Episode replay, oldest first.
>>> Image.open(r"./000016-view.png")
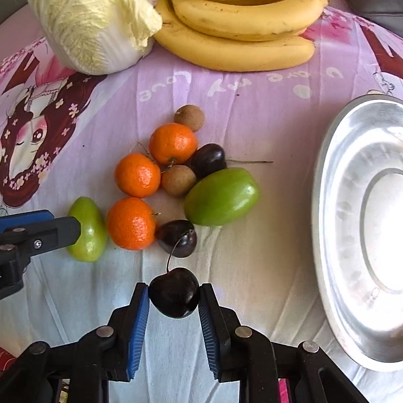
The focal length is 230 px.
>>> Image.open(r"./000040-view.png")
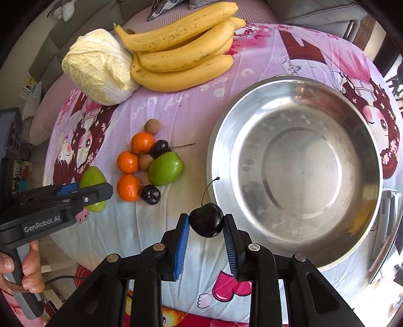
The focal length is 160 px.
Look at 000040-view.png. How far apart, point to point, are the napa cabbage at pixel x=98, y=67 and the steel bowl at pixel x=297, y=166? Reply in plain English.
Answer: roughly 11.9 inches
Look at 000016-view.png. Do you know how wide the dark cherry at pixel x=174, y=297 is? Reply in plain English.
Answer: Close to 1.1 inches.
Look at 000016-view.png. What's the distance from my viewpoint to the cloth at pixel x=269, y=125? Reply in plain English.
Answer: Approximately 6.3 inches.
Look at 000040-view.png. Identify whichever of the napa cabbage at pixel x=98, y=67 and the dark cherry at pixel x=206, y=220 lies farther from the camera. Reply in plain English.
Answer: The napa cabbage is more distant.
